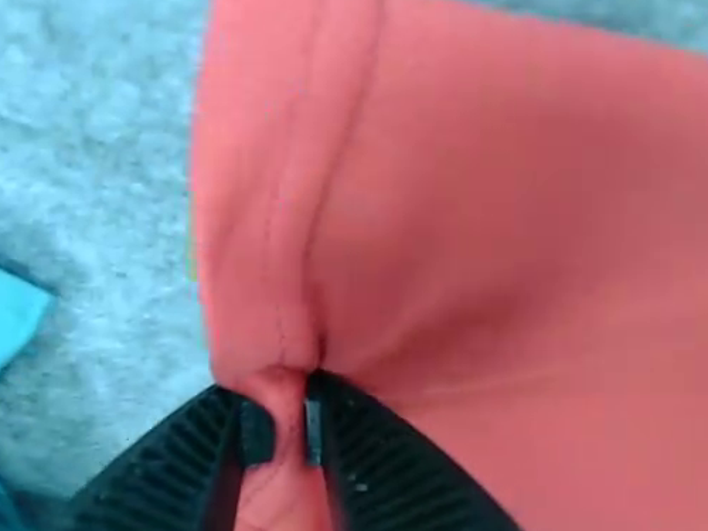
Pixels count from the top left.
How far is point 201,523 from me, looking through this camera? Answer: 87 millimeters
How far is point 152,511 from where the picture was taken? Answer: 87 millimeters
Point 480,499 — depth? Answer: 90 millimeters
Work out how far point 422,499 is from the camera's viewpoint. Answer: 91 millimeters
